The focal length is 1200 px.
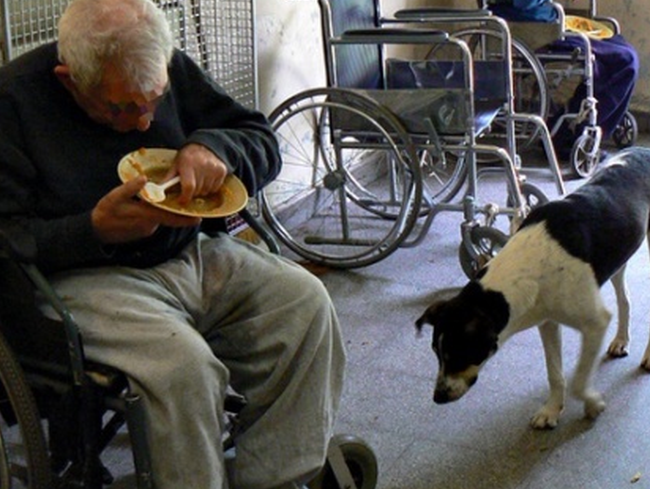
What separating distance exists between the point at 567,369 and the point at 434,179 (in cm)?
167

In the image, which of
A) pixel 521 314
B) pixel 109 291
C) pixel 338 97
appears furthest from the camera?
pixel 338 97

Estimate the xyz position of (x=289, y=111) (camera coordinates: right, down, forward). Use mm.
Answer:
(-110, -415, 3739)

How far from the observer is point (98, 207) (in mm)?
2003

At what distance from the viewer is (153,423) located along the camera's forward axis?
6.46 feet

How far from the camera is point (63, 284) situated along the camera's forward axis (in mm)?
2097

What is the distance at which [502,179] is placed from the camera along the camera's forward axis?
4.57 m

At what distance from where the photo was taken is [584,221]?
2617 millimetres

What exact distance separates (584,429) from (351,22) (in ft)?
5.46

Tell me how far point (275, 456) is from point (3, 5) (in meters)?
1.05

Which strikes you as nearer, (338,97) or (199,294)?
(199,294)

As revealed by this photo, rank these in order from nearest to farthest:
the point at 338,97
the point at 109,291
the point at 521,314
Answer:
the point at 109,291 < the point at 521,314 < the point at 338,97

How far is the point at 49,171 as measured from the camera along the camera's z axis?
2.09 meters

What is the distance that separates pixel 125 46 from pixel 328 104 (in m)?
1.52

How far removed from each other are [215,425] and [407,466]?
2.36 feet

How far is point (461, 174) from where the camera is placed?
3.98 metres

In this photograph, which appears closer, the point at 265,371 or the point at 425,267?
the point at 265,371

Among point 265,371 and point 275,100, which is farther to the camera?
point 275,100

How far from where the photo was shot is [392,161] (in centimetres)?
406

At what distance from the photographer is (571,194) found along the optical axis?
275cm

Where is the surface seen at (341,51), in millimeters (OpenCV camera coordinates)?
(52, -595, 3687)

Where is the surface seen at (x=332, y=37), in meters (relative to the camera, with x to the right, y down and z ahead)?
(0.02, -0.63, 3.63)

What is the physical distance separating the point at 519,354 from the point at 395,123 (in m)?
0.76
